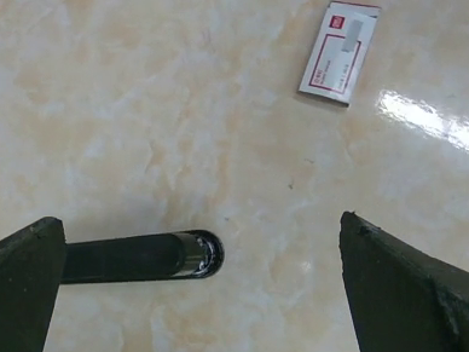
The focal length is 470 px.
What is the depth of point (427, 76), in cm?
34.4
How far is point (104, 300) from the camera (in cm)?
37.4
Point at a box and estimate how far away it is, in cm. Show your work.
Location: (336, 61)
Opposite edges: (315, 41), (364, 58)
Span in pixels = √((364 - 315)² + (58 - 41)²) = 52 px
True span ≈ 3.8 cm
Distance from the camera = focal length · true span / span in pixels = 470 · 3.8 / 52 = 34.3 cm
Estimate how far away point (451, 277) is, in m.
0.09
